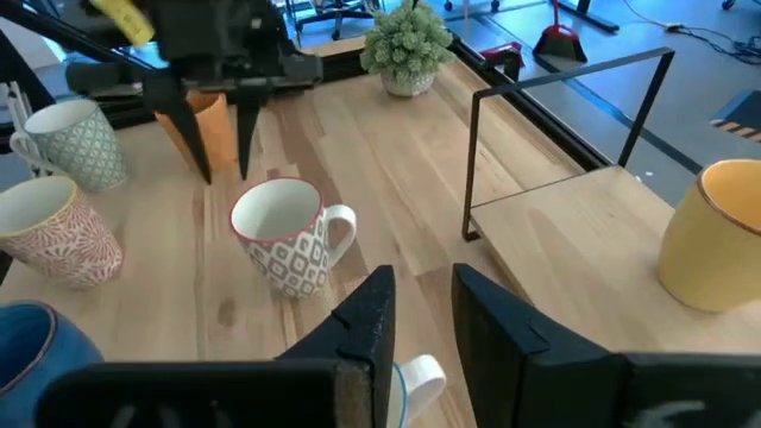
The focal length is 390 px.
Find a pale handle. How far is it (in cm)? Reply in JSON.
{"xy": [423, 375], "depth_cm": 24.8}
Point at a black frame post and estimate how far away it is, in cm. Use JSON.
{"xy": [661, 52], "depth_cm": 35.4}
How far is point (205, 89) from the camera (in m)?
0.314
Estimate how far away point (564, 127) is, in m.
0.554
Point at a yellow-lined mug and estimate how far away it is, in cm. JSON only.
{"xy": [709, 259], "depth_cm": 27.6}
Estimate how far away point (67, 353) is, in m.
0.286
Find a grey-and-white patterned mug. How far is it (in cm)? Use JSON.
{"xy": [69, 131], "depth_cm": 47.5}
